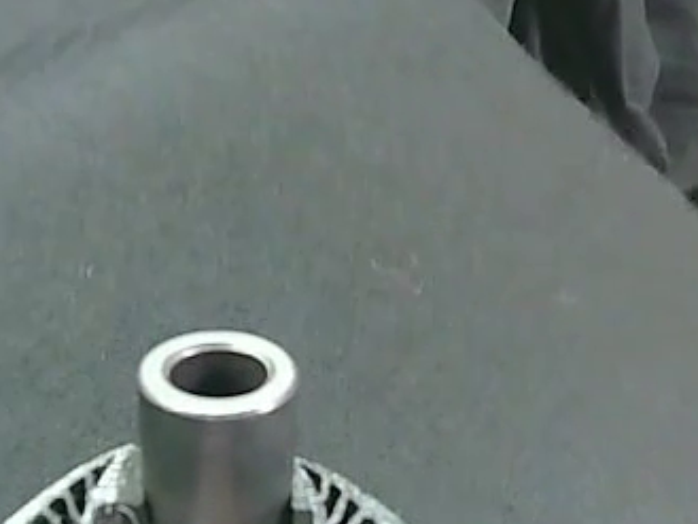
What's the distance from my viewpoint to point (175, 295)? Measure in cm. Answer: 29.1 centimetres
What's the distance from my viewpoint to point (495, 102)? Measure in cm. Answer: 43.1 centimetres
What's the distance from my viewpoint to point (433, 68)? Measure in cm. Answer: 42.7 centimetres
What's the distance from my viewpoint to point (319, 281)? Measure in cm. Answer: 32.1 centimetres
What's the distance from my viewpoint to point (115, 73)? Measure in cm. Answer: 33.7 centimetres
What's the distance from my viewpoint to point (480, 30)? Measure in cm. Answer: 46.2 centimetres
